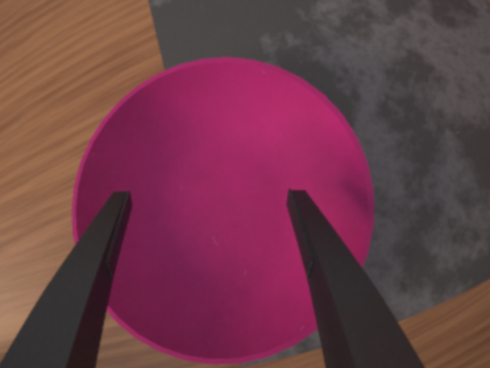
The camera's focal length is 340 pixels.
How far is the bowl at (221,205) beyond where the jaws currently end, along the gripper axis in centimetres? Round it.
3 centimetres.
How far forward is point (169,41), measured from the fingertips along where the gripper points?
A: 4 centimetres B: 12 centimetres C: 2 centimetres D: 6 centimetres
B
Side of point (169,41) with respect to the end effector: left or right?
A: right B: left
B
Tell the distance of the fingers tips to point (88,30).
A: 32 centimetres B: 19 centimetres
B
Robot, how far up or down in your own frame do you need to shift to line up with the bowl at (221,205)?
A: up 3 centimetres B: down 3 centimetres
B
In the camera on the hand, point (169,41) is how much up or down from the gripper center line?
A: down 5 centimetres B: up 5 centimetres
B
